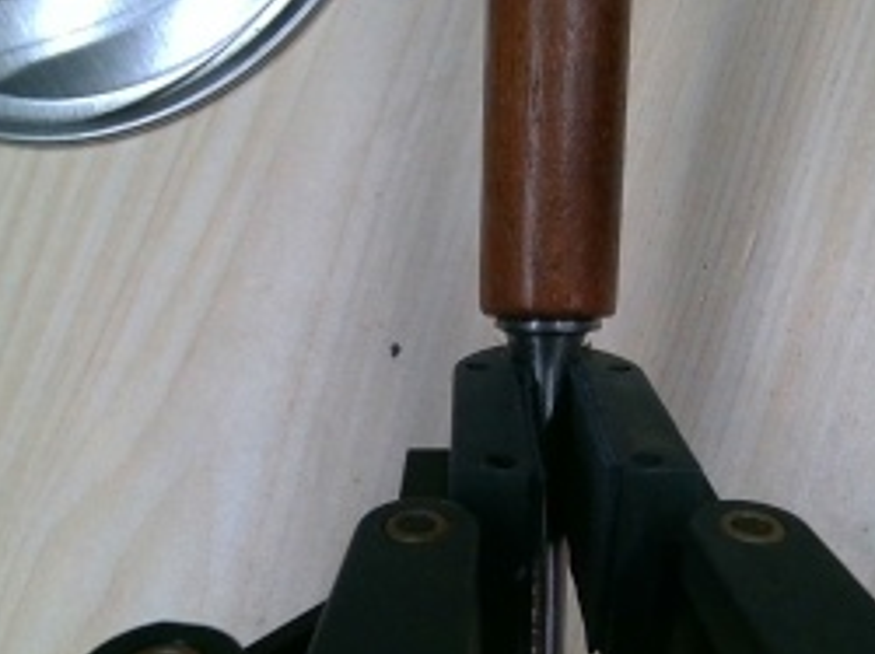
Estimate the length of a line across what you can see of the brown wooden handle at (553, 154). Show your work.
True size ≈ 1.7 cm
Edges: (486, 152), (622, 158)
Apparent size = √((622 - 486)² + (158 - 152)²) = 136 px
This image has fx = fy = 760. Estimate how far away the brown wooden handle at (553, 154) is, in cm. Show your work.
Distance = focal length · true size / apparent size = 760 · 1.7 / 136 = 9.5 cm
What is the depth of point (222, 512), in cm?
16.0
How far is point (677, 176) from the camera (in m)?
0.16
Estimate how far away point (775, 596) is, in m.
0.07
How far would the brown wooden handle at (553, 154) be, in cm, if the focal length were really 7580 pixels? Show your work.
Distance = focal length · true size / apparent size = 7580 · 1.7 / 136 = 94.8 cm
